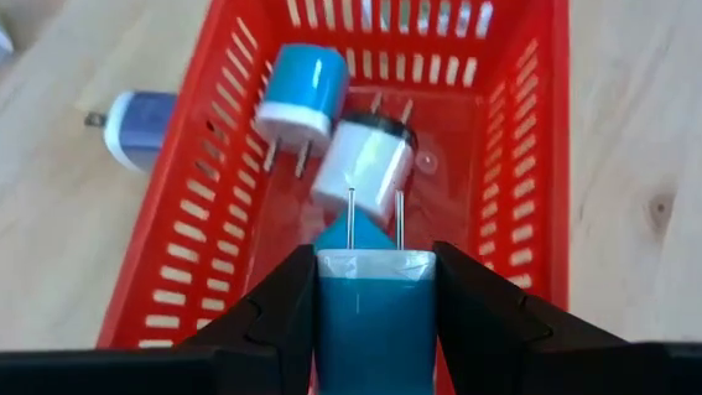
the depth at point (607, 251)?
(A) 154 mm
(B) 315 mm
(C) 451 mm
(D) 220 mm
(A) 154 mm

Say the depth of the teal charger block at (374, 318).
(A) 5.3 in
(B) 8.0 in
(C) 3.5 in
(C) 3.5 in

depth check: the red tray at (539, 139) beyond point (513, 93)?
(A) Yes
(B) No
(B) No

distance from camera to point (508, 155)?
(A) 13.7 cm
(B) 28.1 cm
(A) 13.7 cm

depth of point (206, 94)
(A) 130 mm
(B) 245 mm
(A) 130 mm

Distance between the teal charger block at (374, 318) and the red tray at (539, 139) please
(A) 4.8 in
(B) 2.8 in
(B) 2.8 in

